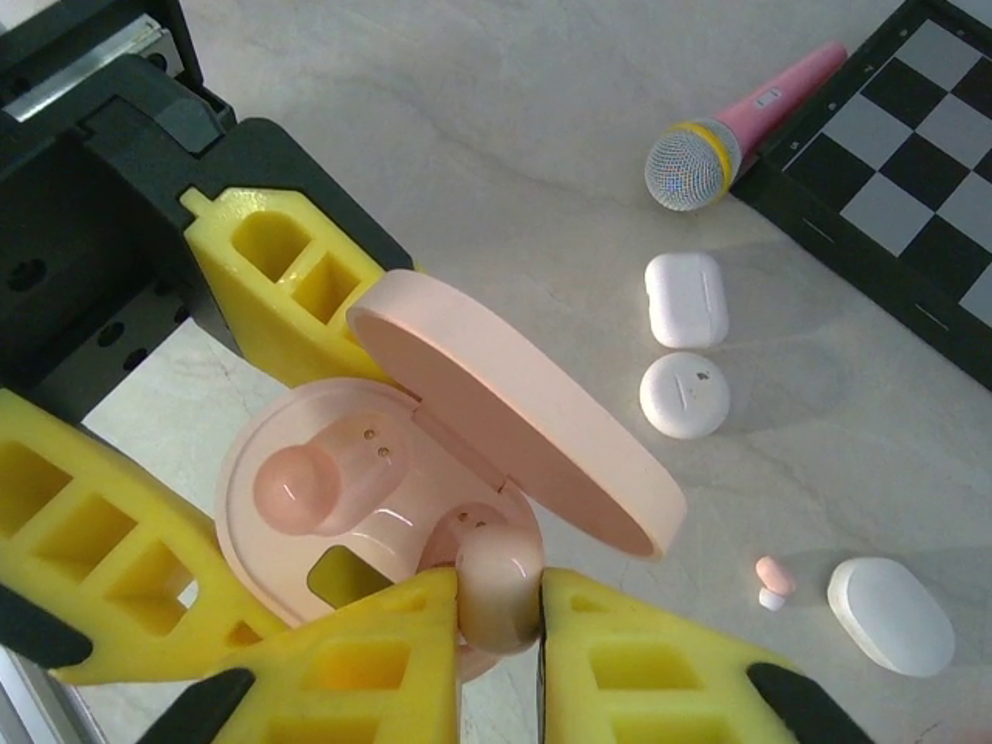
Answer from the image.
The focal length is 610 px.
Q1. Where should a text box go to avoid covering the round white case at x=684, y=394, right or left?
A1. left

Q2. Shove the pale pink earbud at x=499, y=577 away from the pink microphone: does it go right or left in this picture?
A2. left

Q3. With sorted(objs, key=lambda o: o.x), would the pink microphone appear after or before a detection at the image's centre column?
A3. after

